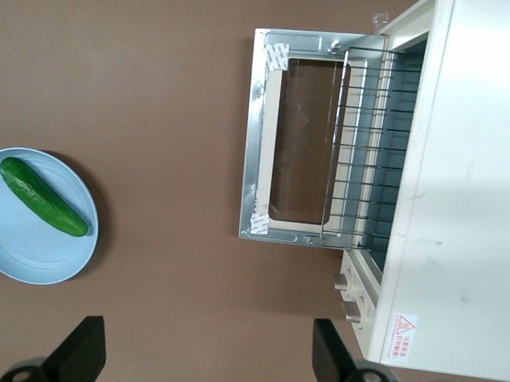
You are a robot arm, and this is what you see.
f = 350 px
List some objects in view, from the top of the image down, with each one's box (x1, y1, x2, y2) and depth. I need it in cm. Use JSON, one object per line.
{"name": "metal wire rack", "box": [321, 48, 423, 264], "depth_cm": 44.8}
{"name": "green cucumber", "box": [0, 157, 88, 237], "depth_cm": 52.1}

